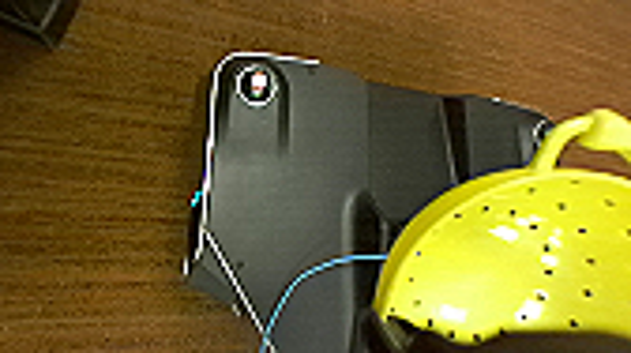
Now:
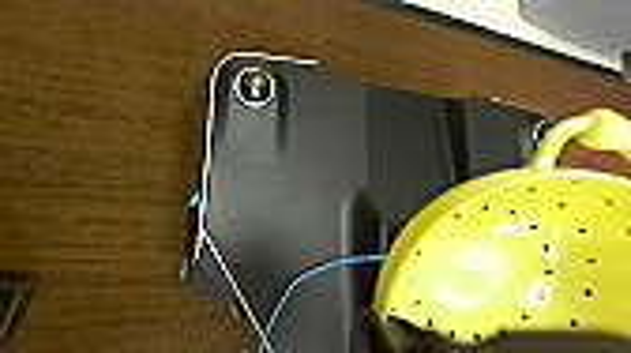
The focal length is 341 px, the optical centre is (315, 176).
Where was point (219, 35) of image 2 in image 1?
[228, 35]
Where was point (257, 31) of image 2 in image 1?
[264, 32]
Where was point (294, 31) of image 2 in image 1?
[301, 32]
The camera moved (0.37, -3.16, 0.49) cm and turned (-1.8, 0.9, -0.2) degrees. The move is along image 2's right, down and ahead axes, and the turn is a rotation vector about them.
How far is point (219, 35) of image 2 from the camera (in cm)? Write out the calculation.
Match in image 1: (228, 35)
Lens distortion: small
With the camera's turn undone = (228, 35) rotated by (1.8, -0.9, 0.2) degrees = (222, 21)
Disparity in y = 21 - 35 = -14 px
Pixels from centre = 21 - 176 = -155 px
Depth = (focal length × move down - pixels from centre × move ahead) / disparity = (341 × (-3.16) - (-155) × 0.49) / (-14) = (-1077.56 - (-75.95)) / (-14) = -1001.61 / (-14) = 71.5 cm
